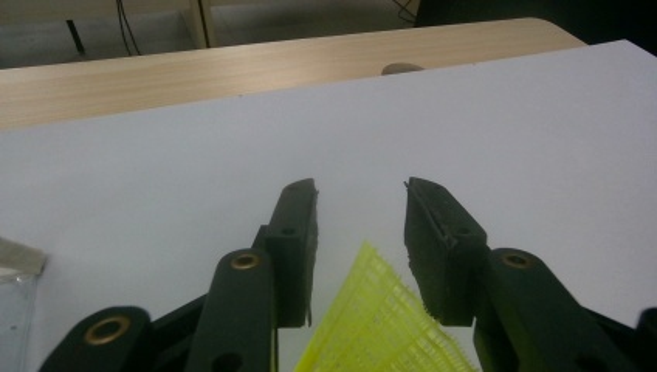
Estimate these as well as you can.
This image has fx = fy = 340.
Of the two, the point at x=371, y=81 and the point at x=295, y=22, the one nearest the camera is the point at x=371, y=81.
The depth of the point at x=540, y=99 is 263 mm.
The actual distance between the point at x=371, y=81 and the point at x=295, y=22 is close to 1630 mm.
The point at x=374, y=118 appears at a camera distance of 228 mm.
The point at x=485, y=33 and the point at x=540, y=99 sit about 158 mm from each other.
